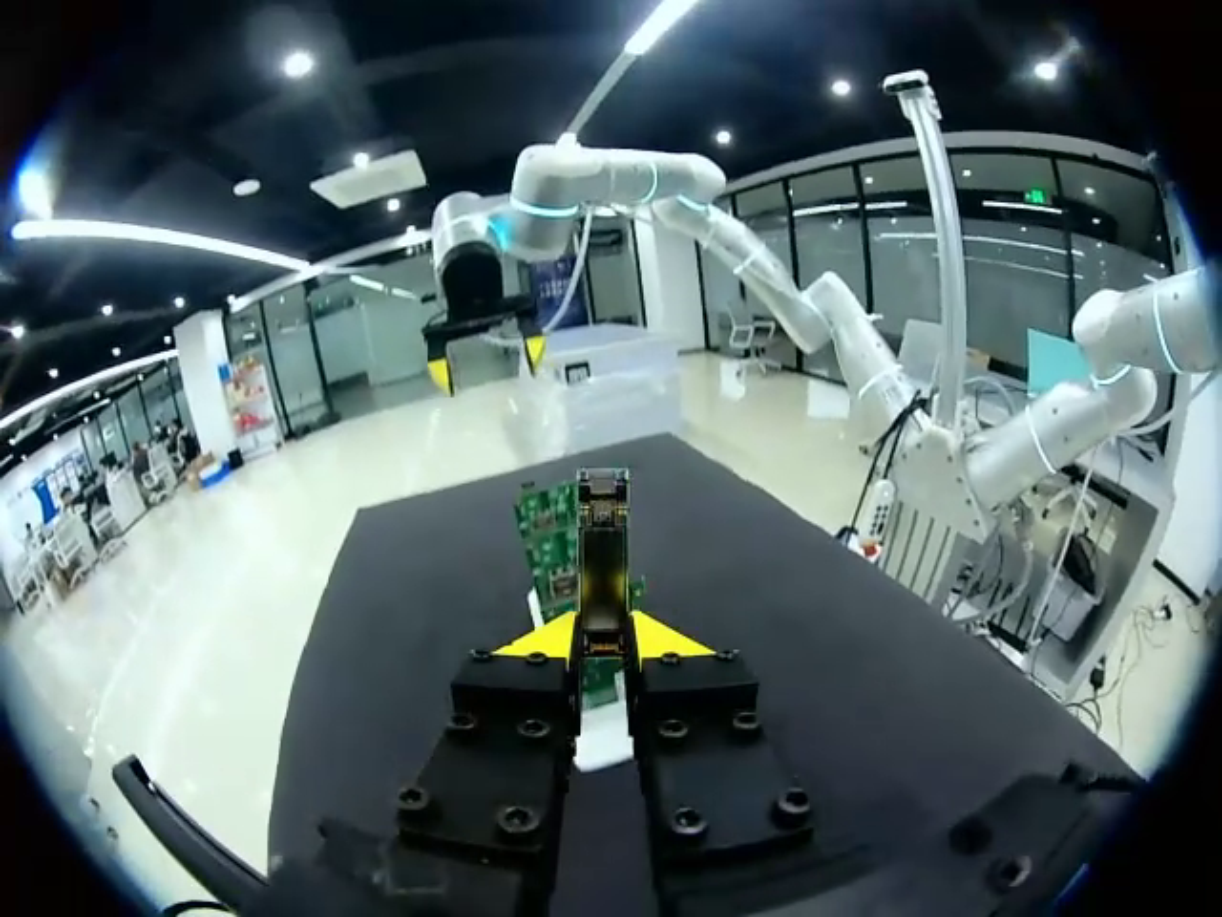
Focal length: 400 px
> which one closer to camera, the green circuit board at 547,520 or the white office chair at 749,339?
The green circuit board sits closer.
